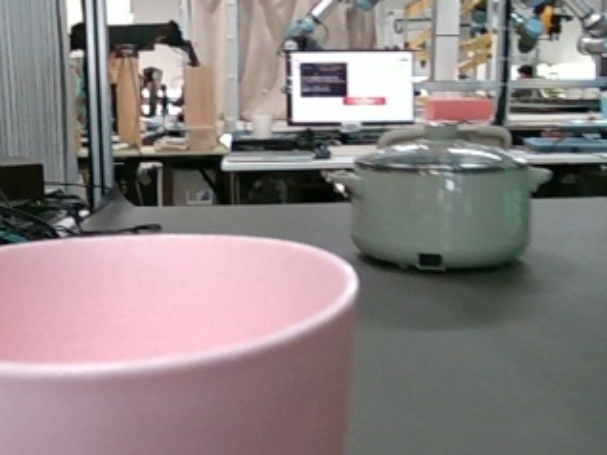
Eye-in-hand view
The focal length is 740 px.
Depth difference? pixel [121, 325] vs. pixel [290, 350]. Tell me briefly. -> Close to 49 mm.
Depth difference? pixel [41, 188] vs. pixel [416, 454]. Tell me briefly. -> Close to 897 mm.
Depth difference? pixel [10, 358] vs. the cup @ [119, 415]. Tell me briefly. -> Close to 48 mm.
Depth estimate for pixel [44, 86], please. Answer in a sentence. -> The depth is 2598 mm.
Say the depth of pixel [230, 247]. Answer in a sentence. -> I'd say 141 mm.
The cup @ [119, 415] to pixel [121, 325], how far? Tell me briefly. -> Straight line: 63 mm.
